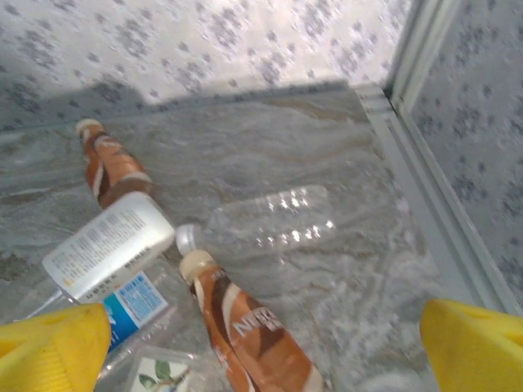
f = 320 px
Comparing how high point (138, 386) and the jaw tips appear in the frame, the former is lower.
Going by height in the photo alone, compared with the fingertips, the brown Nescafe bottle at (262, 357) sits lower.
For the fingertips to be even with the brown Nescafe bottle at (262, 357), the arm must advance 86 mm.
